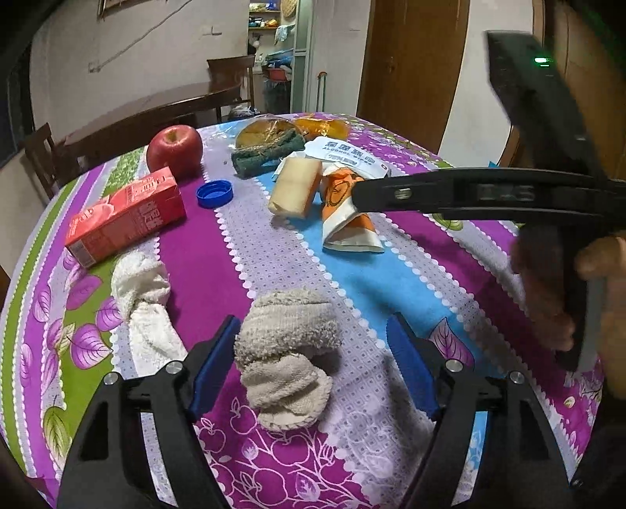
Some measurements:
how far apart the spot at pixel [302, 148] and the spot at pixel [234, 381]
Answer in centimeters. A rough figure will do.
26 cm.
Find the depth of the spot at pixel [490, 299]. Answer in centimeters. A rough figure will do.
16 cm.
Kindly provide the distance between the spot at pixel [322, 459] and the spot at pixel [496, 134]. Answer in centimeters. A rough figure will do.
160 cm.
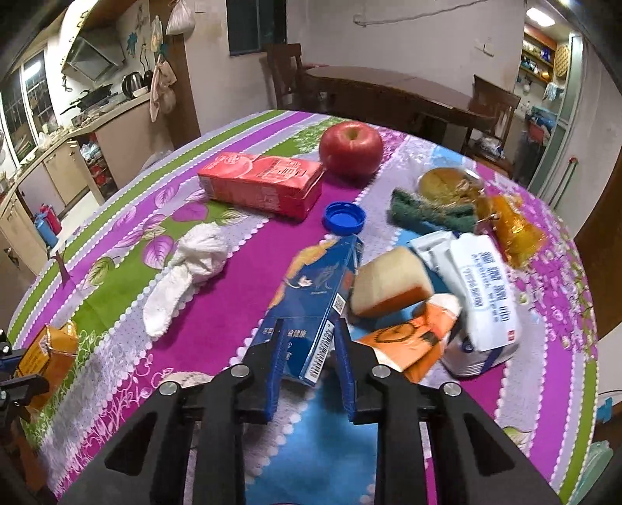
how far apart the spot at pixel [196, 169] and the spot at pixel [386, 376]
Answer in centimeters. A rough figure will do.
37 cm.
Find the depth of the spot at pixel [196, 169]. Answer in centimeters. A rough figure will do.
32 cm.
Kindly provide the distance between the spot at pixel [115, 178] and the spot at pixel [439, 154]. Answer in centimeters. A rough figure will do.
169 cm.
